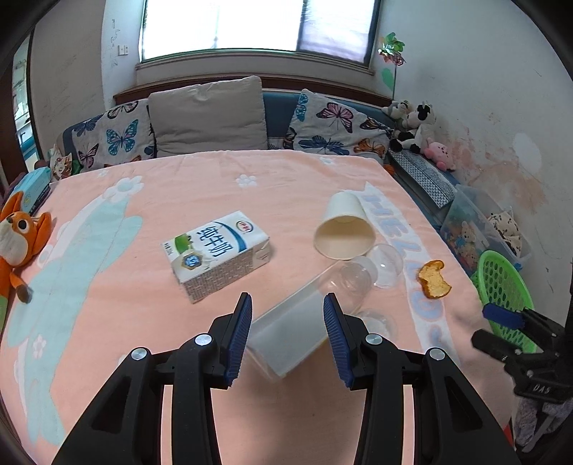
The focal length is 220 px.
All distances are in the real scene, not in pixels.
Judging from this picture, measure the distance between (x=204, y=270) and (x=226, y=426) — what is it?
15.0 cm

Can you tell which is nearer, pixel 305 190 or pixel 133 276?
pixel 133 276

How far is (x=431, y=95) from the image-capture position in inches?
37.10

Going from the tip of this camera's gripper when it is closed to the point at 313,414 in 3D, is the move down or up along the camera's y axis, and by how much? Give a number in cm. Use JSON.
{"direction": "down", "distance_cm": 11.9}

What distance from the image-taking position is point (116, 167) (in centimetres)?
40.3

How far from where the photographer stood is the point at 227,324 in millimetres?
86

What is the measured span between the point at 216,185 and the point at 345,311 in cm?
29.9

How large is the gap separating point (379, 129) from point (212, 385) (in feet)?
4.460

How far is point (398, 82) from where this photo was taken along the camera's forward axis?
116.7cm

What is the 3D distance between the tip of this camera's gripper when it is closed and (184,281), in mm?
110

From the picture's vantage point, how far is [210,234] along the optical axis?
235mm

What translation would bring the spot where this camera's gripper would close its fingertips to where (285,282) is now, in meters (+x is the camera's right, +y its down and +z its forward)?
(0.000, 0.011, 0.122)

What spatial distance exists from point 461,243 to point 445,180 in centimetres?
35.8

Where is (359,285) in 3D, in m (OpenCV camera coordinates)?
(0.090, 0.051, 0.256)

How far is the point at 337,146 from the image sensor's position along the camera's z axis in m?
1.056

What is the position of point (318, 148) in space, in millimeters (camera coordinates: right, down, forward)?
(166, -489, 1058)

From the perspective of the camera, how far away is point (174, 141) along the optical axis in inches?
36.44

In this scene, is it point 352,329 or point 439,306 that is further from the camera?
point 439,306

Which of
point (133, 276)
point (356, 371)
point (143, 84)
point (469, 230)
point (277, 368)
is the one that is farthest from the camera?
point (143, 84)

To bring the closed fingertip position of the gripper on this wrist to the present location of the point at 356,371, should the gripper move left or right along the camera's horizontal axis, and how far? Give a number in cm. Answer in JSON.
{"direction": "right", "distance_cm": 2.3}

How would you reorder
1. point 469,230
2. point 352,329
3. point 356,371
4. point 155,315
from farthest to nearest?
point 469,230, point 155,315, point 352,329, point 356,371

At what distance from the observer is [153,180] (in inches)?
14.62

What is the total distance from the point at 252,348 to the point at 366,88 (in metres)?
2.159

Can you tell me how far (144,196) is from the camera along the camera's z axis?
1.102 feet

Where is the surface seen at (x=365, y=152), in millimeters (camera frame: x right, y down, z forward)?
(431, -496, 1078)

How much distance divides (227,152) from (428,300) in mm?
483
